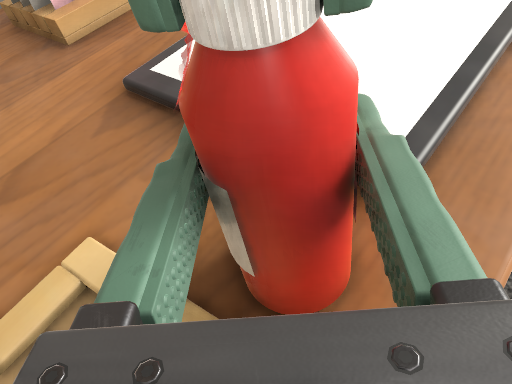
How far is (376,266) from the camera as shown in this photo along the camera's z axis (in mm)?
182

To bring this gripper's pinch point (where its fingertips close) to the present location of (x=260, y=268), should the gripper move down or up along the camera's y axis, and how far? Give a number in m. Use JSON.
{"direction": "down", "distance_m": 0.057}

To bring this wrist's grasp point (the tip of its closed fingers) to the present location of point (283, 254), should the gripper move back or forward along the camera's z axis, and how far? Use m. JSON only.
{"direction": "back", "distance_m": 0.029}

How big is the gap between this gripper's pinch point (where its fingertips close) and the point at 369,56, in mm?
145

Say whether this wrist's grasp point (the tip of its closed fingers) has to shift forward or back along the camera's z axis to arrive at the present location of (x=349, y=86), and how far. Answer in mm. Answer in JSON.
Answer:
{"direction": "back", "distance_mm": 61}

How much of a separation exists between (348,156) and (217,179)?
0.129 ft

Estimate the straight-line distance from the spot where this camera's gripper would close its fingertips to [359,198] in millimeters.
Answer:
71

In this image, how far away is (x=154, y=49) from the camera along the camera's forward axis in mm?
361

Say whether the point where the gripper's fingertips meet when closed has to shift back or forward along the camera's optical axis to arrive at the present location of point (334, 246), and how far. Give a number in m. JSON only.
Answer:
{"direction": "back", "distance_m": 0.022}

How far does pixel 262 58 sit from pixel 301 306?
4.29 inches

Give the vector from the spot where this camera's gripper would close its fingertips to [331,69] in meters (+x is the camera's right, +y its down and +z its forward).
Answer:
(0.010, -0.002, -0.066)

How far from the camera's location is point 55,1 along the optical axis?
39.2 cm

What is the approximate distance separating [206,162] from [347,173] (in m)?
0.04

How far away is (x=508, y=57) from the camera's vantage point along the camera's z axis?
269mm

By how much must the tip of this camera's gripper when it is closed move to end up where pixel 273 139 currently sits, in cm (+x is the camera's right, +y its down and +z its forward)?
(-0.5, 1.6, -6.7)

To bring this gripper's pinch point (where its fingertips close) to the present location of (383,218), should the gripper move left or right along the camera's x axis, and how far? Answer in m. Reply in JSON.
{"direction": "right", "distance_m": 0.023}

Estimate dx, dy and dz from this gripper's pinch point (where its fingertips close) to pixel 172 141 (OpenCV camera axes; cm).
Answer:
(-6.5, -0.5, 10.2)

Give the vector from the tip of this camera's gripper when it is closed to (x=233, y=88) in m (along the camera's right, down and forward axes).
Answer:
(-0.014, 0.004, -0.069)

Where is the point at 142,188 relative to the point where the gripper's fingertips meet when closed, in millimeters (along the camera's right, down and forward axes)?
(-77, 26, 76)

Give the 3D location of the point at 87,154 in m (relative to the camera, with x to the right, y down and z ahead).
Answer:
(-0.115, -0.026, 0.273)
